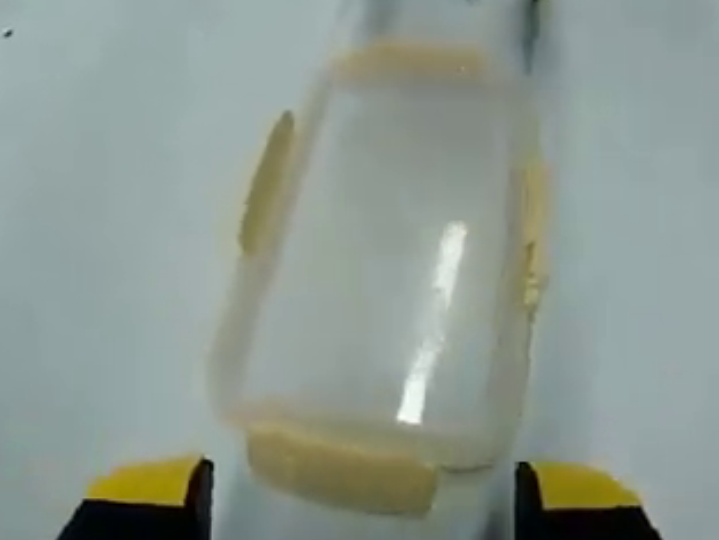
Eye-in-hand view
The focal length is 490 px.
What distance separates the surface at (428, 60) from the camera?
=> 23.1 centimeters, roughly.
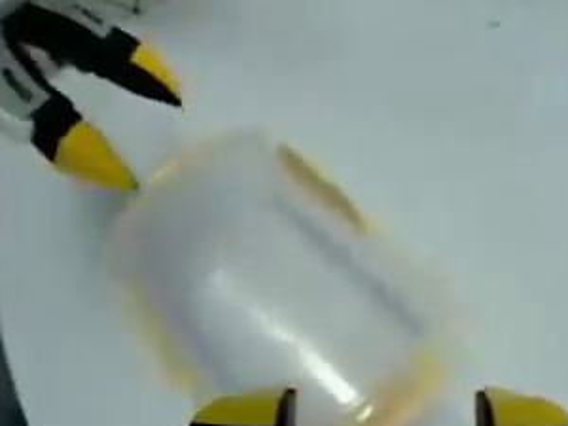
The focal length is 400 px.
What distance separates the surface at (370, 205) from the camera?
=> 26.4 centimeters, roughly.
